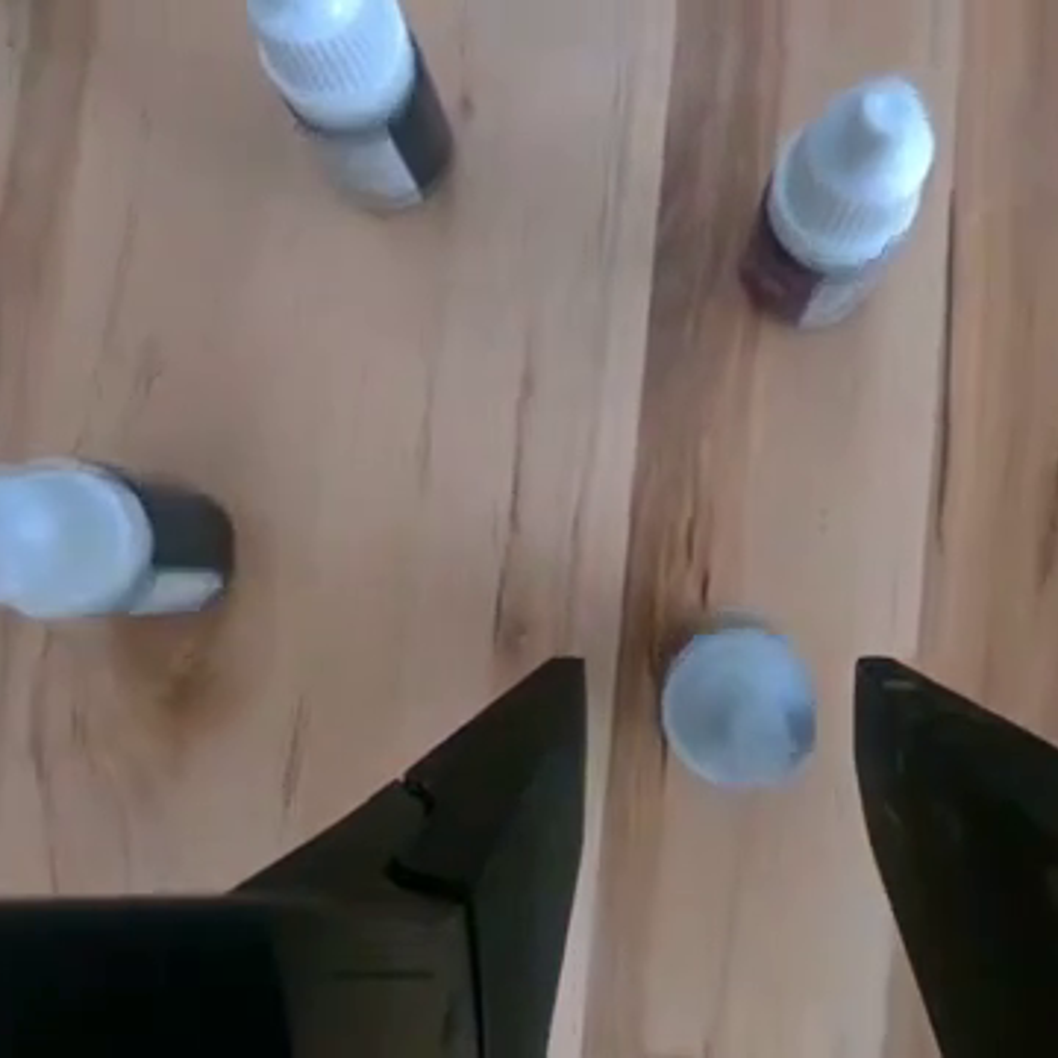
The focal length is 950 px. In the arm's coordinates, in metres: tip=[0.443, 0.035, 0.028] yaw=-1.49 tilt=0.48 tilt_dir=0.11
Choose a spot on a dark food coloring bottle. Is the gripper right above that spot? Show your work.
Dark food coloring bottle: at (841, 195)
Where the gripper would land: (721, 694)
Gap right in the picture ≈ 0.013 m
Gap up in the picture ≈ 0.054 m
Picture right, in the arm's axes = (cos(yaw), sin(yaw)) = (cos(-1.49), sin(-1.49)) = (0.081, -0.997)
Picture up, in the arm's axes = (-sin(yaw), cos(yaw)) = (0.997, 0.081)
Move = gap right × picture right + gap up × picture up = 0.013 × (0.081, -0.997) + 0.054 × (0.997, 0.081) = (0.055, -0.009) m
Goal = tip + move = (0.443, 0.035) + (0.055, -0.009) = (0.498, 0.026) m
Distance to move = √(0.055² + (-0.009)²) = 0.056 m
Lined up (within 0.02 m)? 0.056 ≥ 0.02, so no
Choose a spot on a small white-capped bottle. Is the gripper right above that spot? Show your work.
Small white-capped bottle: at (57, 539)
Where the gripper would land: (721, 694)
Gap right in the picture ≈ -0.071 m
Gap up in the picture ≈ 0.016 m
Picture right, in the arm's axes = (cos(yaw), sin(yaw)) = (cos(-1.49), sin(-1.49)) = (0.081, -0.997)
Picture up, in the arm's axes = (-sin(yaw), cos(yaw)) = (0.997, 0.081)
Move = gap right × picture right + gap up × picture up = -0.071 × (0.081, -0.997) + 0.016 × (0.997, 0.081) = (0.010, 0.072) m
Goal = tip + move = (0.443, 0.035) + (0.010, 0.072) = (0.453, 0.107) m
Distance to move = √(0.010² + 0.072²) = 0.073 m
Lined up (within 0.02 m)? 0.073 ≥ 0.02, so no
